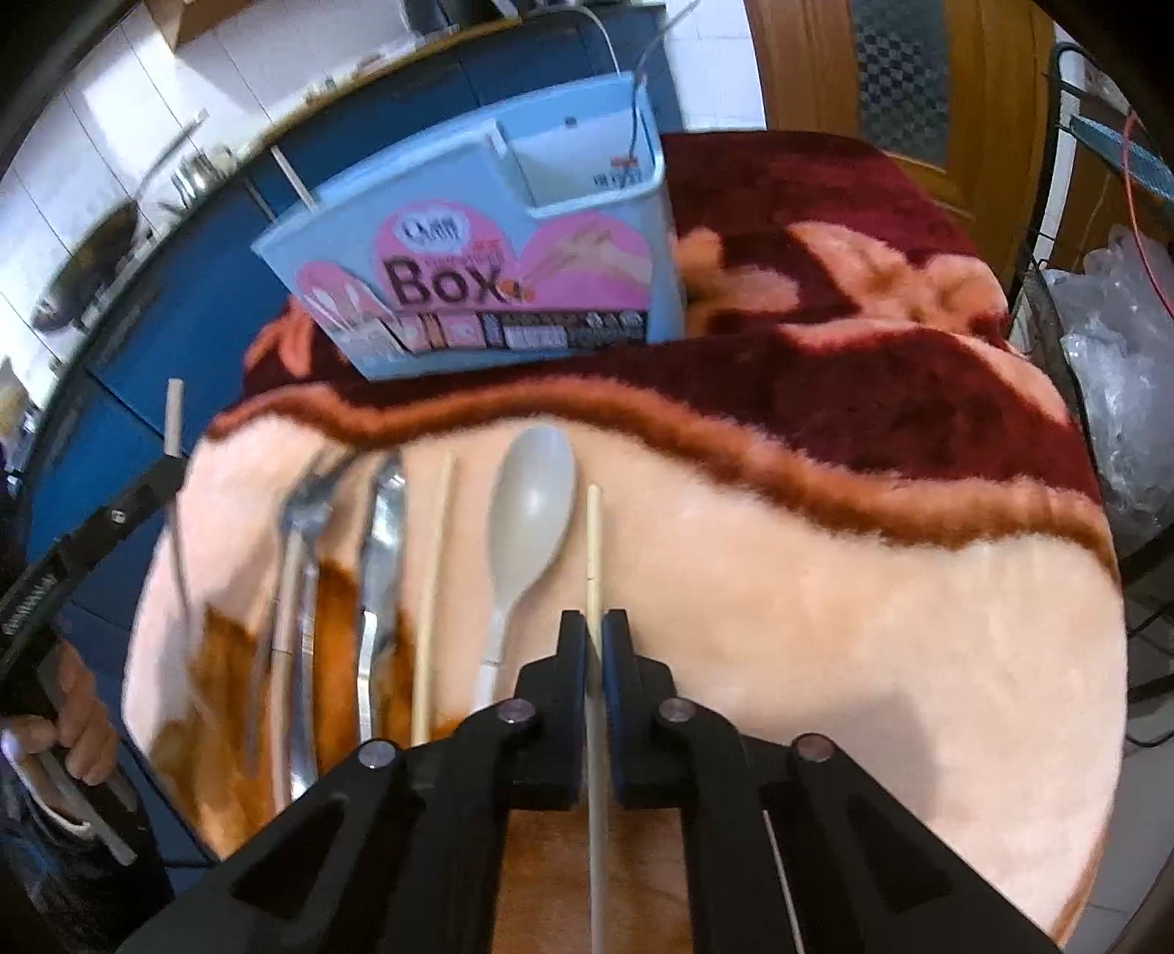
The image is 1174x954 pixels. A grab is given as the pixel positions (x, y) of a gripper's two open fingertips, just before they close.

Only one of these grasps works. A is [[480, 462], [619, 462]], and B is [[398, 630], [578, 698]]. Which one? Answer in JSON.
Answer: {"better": "A", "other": "off_balance"}

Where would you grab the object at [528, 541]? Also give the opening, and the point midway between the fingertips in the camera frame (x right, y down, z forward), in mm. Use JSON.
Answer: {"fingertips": [[473, 493], [606, 493]], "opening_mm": 50, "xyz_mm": [-18, -6, 152]}

